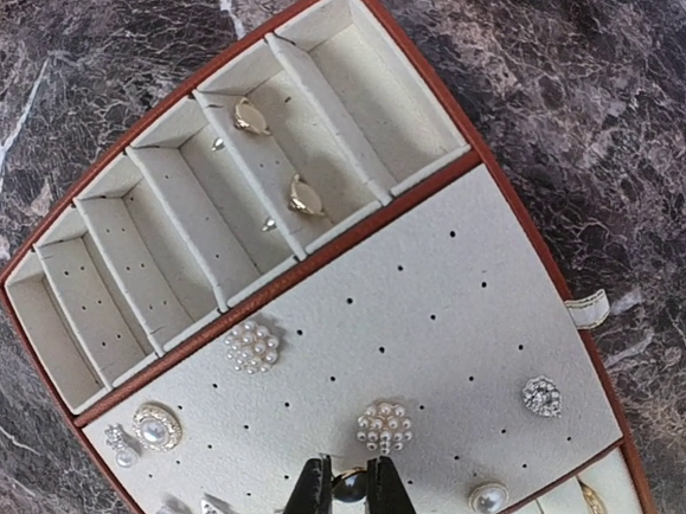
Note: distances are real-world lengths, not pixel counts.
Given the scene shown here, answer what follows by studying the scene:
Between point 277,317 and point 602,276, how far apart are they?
0.099 meters

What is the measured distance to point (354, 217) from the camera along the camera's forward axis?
9.6 centimetres

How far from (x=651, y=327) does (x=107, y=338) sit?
18.0 cm

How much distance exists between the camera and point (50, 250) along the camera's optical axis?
11.1 centimetres

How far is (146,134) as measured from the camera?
0.099 metres

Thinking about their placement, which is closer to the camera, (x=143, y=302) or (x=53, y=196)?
(x=143, y=302)

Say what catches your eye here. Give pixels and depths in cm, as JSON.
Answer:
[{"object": "small dark pearl earring", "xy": [350, 483], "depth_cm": 9.3}, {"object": "crystal stud", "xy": [542, 396], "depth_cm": 9.1}, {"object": "flat cream-lined tray", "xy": [453, 280], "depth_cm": 9.2}, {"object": "round pearl stud", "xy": [488, 498], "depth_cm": 9.3}]

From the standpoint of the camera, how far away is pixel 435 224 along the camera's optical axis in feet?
0.301

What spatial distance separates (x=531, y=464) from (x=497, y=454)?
0.012 metres

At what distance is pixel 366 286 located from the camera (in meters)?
0.095

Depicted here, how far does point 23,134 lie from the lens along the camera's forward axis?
0.424 feet

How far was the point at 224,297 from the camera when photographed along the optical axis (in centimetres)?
10.0

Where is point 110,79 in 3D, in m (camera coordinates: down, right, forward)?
(-0.065, -0.085, 0.123)

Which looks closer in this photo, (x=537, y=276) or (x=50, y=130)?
(x=537, y=276)

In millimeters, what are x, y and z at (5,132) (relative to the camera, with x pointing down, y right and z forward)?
(-56, -149, 131)

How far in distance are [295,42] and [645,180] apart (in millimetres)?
117

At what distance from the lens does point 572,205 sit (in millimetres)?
110
